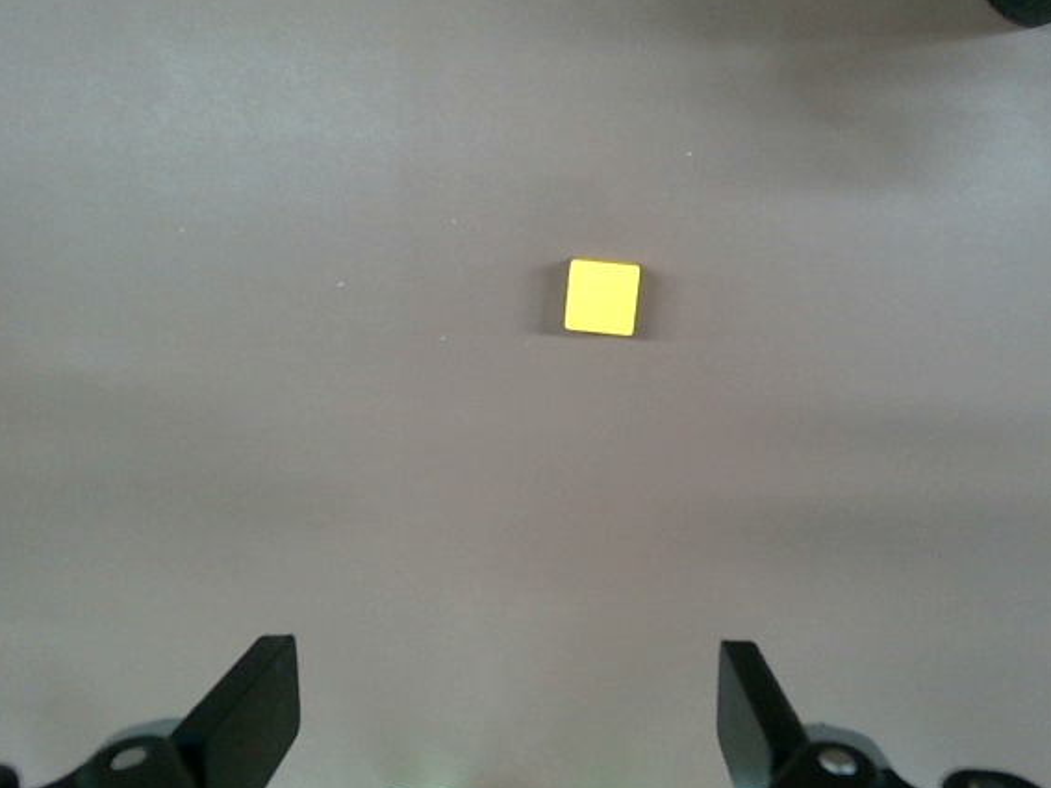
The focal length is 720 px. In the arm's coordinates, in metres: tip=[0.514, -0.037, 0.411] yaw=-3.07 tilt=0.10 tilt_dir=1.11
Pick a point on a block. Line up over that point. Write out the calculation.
Block: pixel (601, 288)
Going straight down, the gripper lands at: (571, 365)
Offset right in the image ~ 0.023 m
Offset up in the image ~ 0.064 m
Image right, in the arm's axes = (cos(yaw), sin(yaw)) = (cos(-3.07), sin(-3.07)) = (-0.997, -0.072)
Image up, in the arm's axes = (-sin(yaw), cos(yaw)) = (0.072, -0.997)
Move = offset right * image right + offset up * image up = 0.023 * (-0.997, -0.072) + 0.064 * (0.072, -0.997) = (-0.018, -0.065) m
Target = tip + move = (0.514, -0.037) + (-0.018, -0.065) = (0.496, -0.102) m
Distance to move = sqrt((-0.018)**2 + (-0.065)**2) = 0.067 m
Lined up already (within 0.02 m)? 0.067 >= 0.02, so no
